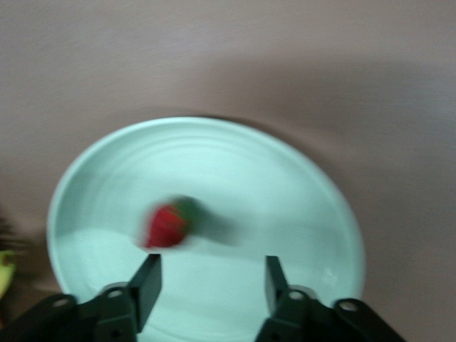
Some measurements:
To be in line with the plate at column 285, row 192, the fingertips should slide 4.4 centimeters to the right.
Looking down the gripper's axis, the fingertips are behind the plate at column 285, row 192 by 1.2 centimeters.
